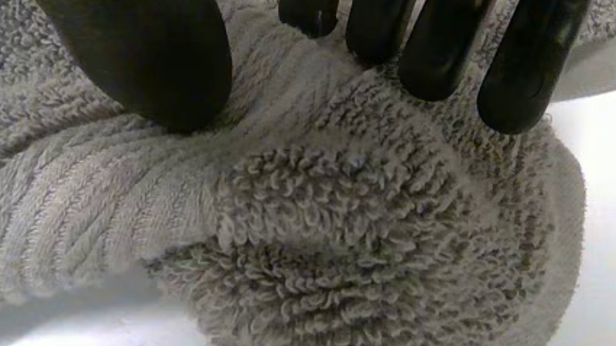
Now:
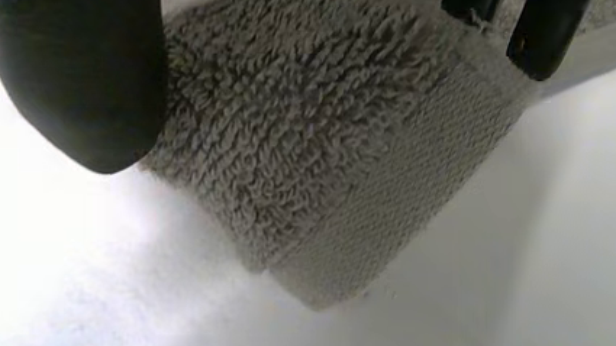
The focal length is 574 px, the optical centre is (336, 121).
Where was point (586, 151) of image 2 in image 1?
[584, 330]
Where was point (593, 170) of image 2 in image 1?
out of view
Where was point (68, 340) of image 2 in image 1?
out of view
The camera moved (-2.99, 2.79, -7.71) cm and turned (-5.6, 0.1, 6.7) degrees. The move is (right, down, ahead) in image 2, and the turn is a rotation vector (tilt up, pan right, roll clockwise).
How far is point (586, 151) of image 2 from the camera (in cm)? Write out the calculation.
Match in image 1: (584, 330)
Lens distortion: small
Without the rotation = (584, 330) rotated by (5.6, -0.1, -6.7) degrees = (595, 239)
Parallax in y = 239 - 151 = 88 px
Pixels from centre = 239 - 121 = 118 px
Depth = (focal length × move down - pixels from centre × move ahead) / parallax = (574 × 2.79 - 118 × (-7.71)) / 88 = (1601.46 - (-909.78)) / 88 = 2511.24 / 88 = 28.5 cm
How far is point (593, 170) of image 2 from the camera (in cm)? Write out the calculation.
Match in image 1: out of view, so can't triangulate
Depth ≈ 27.2 cm
